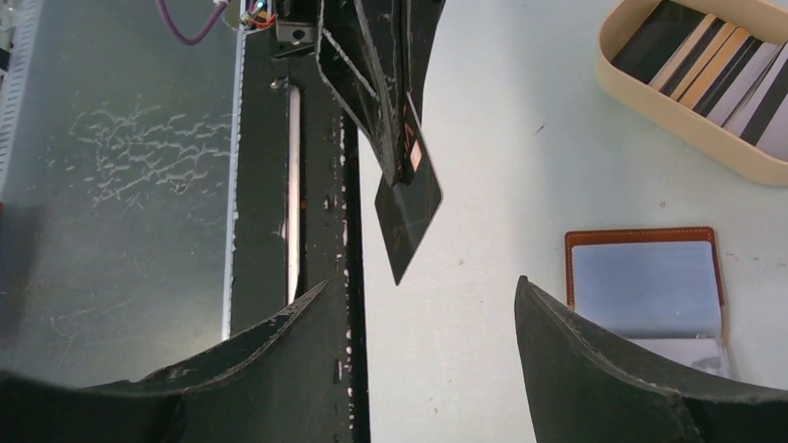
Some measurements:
The lateral offset of the oval tan tray located at (775, 25) from the gripper fingertips is 0.251 metres to the right.
The forward offset of the oval tan tray located at (775, 25) from the gripper's fingertips along the approach axis is 0.235 metres.
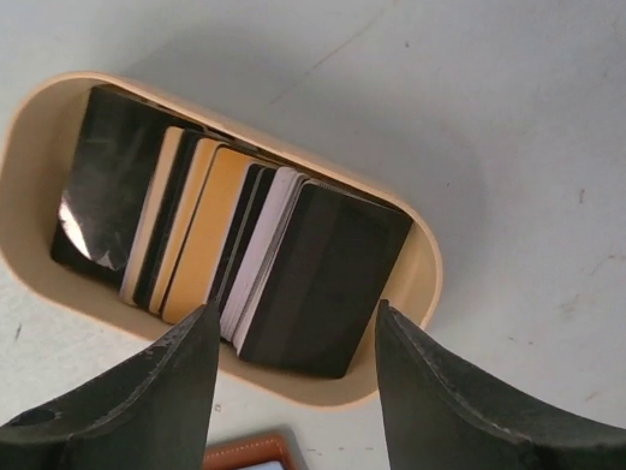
The lateral offset of the oval tan tray located at (47, 119) from the gripper fingertips is 0.106 metres to the left.
The forward offset of the oval tan tray located at (47, 119) from the gripper's fingertips along the approach axis is 0.102 metres.
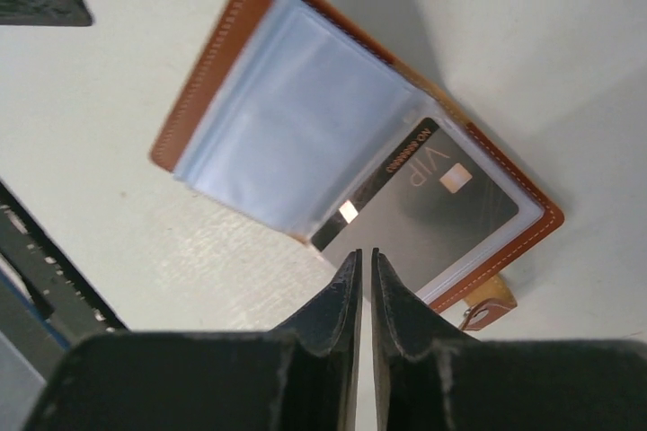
The lateral offset of the card holder located at (301, 107) from the gripper fingertips is 0.024 metres to the left.
The forward offset of the card holder located at (301, 107) from the gripper's fingertips along the approach axis is 0.043 metres.
